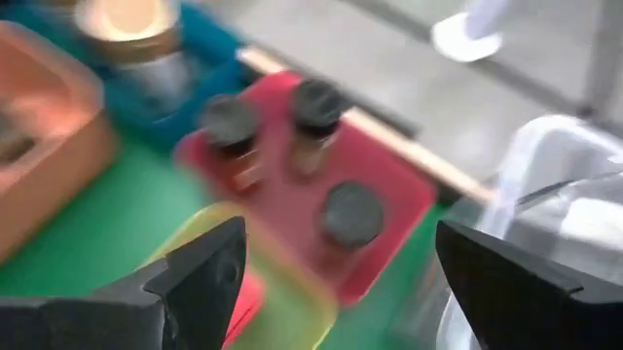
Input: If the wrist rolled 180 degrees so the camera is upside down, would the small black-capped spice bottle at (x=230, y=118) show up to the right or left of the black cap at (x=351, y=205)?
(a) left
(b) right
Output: b
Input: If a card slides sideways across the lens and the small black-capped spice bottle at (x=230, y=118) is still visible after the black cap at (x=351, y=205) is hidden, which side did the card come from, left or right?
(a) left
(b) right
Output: b
